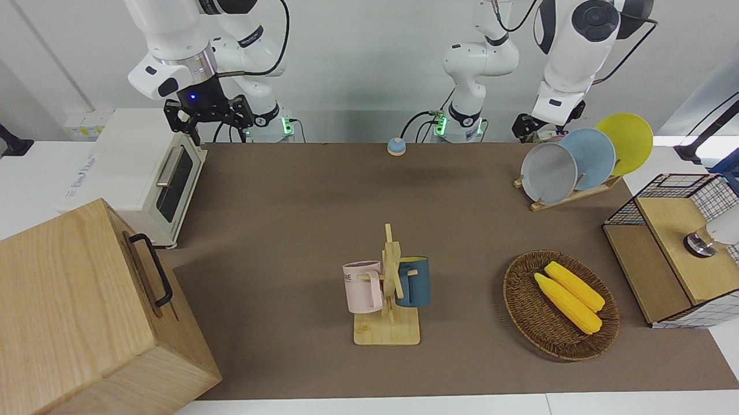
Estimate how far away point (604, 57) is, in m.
0.59
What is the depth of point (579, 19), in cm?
55.9
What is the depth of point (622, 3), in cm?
59.8
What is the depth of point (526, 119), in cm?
78.3
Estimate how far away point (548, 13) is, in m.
0.63
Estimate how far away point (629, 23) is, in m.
0.61
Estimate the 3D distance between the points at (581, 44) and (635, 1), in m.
0.14
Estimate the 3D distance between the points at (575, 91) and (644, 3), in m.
0.16
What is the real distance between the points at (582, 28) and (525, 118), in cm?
24.3
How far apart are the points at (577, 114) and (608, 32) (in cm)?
28.7
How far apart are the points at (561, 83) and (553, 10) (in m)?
0.13
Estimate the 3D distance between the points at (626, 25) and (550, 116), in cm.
18.5
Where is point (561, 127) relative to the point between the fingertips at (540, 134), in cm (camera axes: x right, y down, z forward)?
4.0, -1.0, -2.4
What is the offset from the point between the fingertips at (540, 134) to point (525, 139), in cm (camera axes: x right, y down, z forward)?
-4.6, 1.7, -2.1
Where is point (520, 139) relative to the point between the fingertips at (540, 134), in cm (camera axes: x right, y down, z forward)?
-5.6, 1.8, -1.8
